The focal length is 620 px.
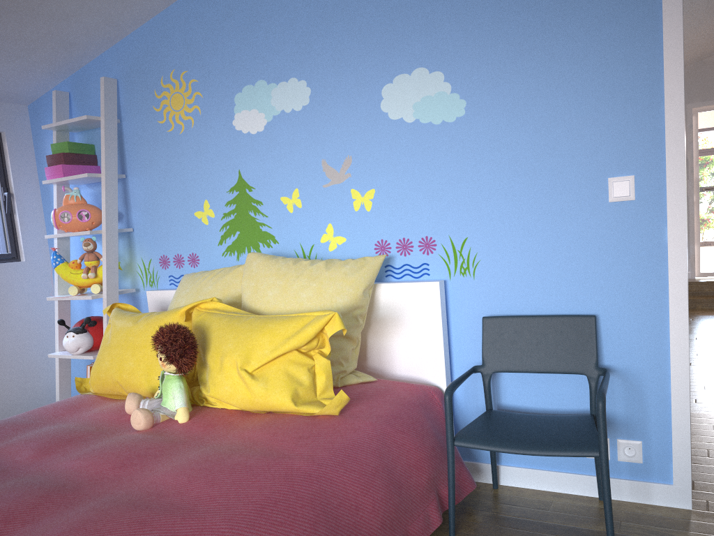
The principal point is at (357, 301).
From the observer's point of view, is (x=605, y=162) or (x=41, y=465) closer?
(x=41, y=465)

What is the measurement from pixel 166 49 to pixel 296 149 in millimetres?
856

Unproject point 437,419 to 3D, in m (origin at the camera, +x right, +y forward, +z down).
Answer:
(0.29, 2.22, 0.42)

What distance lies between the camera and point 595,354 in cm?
209

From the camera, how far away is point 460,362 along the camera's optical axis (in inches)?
94.8

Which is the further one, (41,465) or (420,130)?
(420,130)

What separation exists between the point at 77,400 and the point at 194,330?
23.0 inches

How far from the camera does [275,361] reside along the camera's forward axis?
1.99 meters

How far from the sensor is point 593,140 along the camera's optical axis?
206 centimetres

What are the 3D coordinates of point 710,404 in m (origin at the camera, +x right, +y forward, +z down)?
(2.25, 3.92, 0.65)

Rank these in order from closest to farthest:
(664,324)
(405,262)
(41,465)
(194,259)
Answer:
(41,465)
(664,324)
(405,262)
(194,259)

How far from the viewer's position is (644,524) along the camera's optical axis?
2011mm

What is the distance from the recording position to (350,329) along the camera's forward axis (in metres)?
2.29

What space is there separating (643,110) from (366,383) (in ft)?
4.28

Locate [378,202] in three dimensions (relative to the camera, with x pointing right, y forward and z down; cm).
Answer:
(9, 247, -40)

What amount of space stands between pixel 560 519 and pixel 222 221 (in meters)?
1.89

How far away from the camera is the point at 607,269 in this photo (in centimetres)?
210

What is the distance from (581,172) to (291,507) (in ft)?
4.75

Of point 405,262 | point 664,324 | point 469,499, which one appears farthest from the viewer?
point 405,262

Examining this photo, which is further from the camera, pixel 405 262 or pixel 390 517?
pixel 405 262

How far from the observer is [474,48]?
2.20 metres

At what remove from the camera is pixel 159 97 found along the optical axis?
116 inches

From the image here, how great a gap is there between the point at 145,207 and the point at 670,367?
96.1 inches
